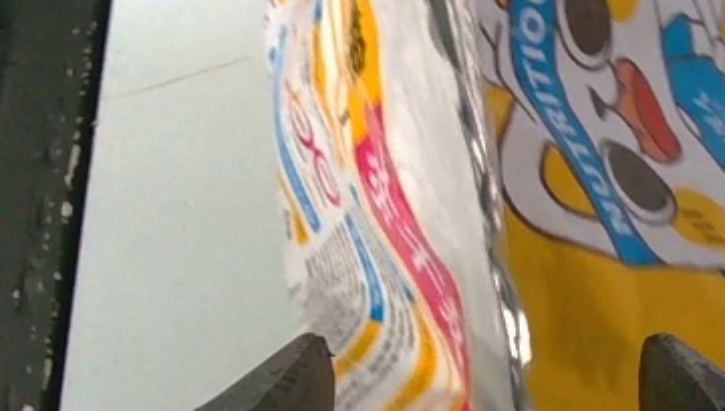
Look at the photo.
Comparing pixel (661, 170) with pixel (494, 403), the object at greater depth is pixel (661, 170).
Comparing pixel (47, 222) with pixel (562, 313), the object at greater depth is pixel (47, 222).
Comparing pixel (536, 133) with pixel (83, 242), the object at greater depth is pixel (83, 242).
